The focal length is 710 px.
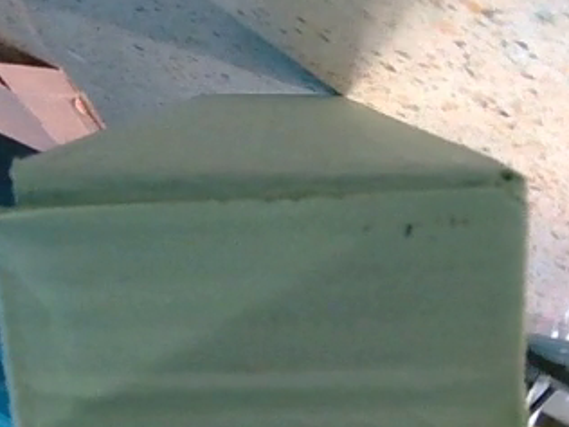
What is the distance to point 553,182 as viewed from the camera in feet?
0.588

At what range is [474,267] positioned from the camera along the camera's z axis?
0.169ft

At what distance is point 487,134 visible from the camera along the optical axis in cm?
17.1

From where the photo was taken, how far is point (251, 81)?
223 mm

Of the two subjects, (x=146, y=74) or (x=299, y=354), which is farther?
(x=146, y=74)

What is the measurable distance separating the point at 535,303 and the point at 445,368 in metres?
0.293

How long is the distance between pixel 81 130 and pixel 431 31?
37.5 cm

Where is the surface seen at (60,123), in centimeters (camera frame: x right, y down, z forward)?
(-14.6, -5.8, 45.9)

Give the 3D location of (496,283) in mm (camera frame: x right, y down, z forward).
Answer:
(15, 5, 52)

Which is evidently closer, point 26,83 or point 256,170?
point 256,170

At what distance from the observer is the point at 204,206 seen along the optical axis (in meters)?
0.051

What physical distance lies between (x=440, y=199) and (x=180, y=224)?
1.9 cm

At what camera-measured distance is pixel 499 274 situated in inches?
2.03

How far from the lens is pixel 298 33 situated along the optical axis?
0.170 m

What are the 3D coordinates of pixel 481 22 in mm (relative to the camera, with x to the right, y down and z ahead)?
(35, -34, 126)

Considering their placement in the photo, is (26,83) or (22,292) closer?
(22,292)

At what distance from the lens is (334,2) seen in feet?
0.479

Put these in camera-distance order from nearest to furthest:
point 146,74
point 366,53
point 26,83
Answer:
1. point 366,53
2. point 146,74
3. point 26,83

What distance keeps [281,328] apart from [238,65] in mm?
169

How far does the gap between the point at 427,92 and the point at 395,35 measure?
23mm

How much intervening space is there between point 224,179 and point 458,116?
0.128 metres

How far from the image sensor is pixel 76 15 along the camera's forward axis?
247 mm

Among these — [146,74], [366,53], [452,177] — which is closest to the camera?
[452,177]
